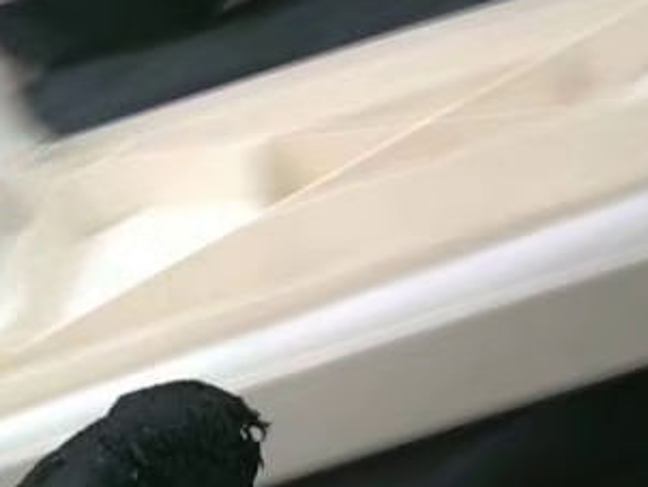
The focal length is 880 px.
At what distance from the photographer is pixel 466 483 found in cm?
22.8

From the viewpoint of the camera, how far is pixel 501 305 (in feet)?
0.677

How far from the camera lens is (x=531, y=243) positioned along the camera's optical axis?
220 mm

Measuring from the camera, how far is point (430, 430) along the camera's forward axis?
0.232 metres

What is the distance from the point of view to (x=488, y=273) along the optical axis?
0.709 ft

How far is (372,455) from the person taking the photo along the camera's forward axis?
240 millimetres

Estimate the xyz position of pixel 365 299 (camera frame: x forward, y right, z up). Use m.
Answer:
(0.230, 0.011, -0.015)

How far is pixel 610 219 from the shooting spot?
0.213m

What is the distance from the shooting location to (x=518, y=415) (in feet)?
0.750

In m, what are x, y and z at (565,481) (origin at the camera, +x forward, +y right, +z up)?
(0.226, 0.065, -0.064)

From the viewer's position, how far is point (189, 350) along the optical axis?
244 mm
